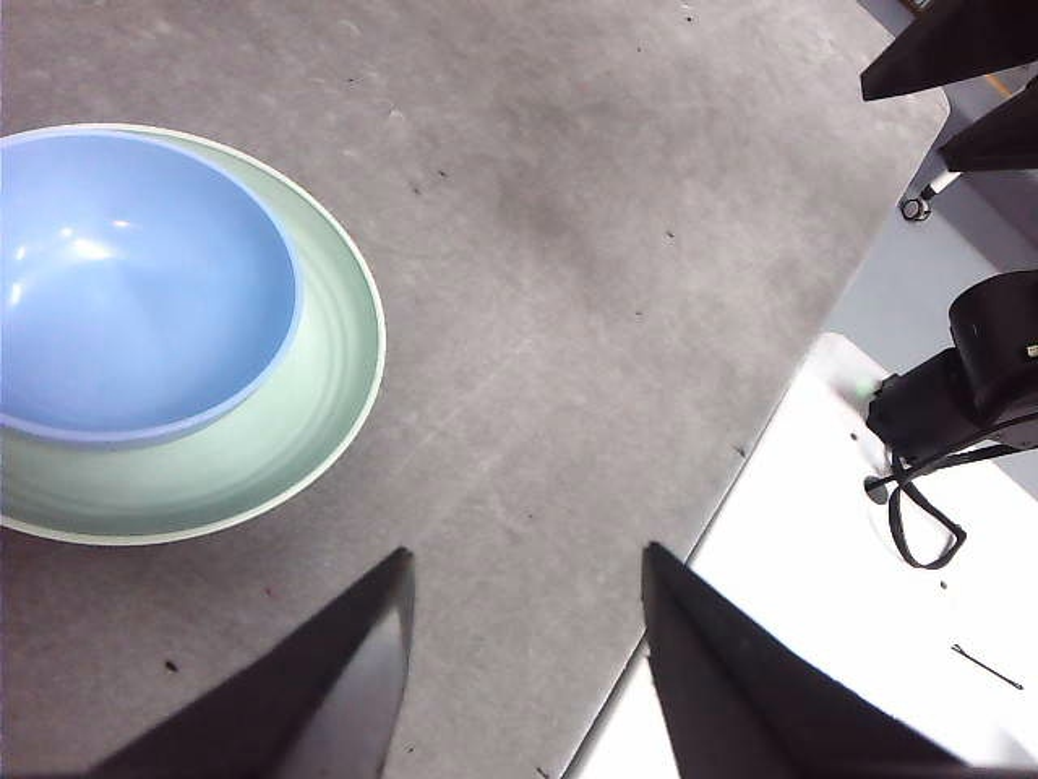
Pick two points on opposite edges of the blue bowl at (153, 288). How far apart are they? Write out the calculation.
Physical size ≈ 12.3 cm
Edge pixels: (150, 140), (150, 440)
Size in the image = 440 − 140 = 300 px
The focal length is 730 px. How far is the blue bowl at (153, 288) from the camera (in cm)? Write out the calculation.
Distance = focal length × physical size ÷ size in the image = 730 × 12.3 ÷ 300 = 29.9 cm
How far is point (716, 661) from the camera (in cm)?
8.4
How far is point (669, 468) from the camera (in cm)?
42.1
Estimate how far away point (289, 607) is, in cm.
30.7
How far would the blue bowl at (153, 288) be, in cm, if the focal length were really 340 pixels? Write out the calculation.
Distance = focal length × physical size ÷ size in the image = 340 × 12.3 ÷ 300 = 13.9 cm
